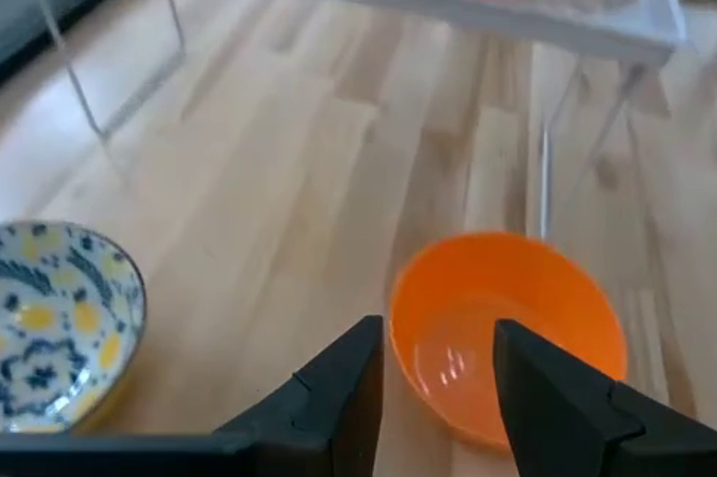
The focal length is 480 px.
Input: How far must the arm move sideways so the gripper is aligned with the floral bowl located at (21, 322) (mm)? Answer in a sentence.
Output: I need to move sideways to line up with the floral bowl located at (21, 322), and the move is 205 millimeters to the left.
Input: Is the target, the plain orange bowl located at (457, 318), left or right of where the fingers are? Answer in a sentence.
Output: Measured against the claw, the plain orange bowl located at (457, 318) lies right.
Input: How much more forward travel do the fingers need to be level with the plain orange bowl located at (457, 318) (mm)? Answer in a sentence.
Output: To be level with the plain orange bowl located at (457, 318), the gripper must still advance 162 millimeters.
